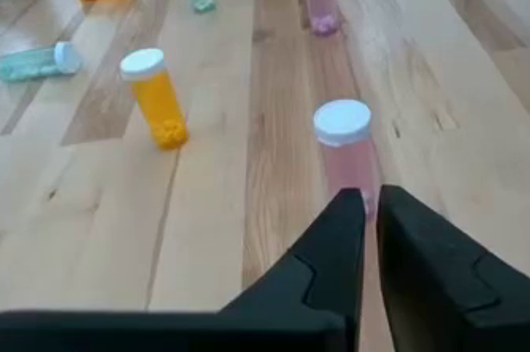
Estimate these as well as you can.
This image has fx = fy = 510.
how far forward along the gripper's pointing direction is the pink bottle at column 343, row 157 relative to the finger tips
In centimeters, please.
11.6
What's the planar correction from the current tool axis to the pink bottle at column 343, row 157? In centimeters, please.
left: 0.1, then down: 4.2
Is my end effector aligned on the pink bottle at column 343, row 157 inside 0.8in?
no
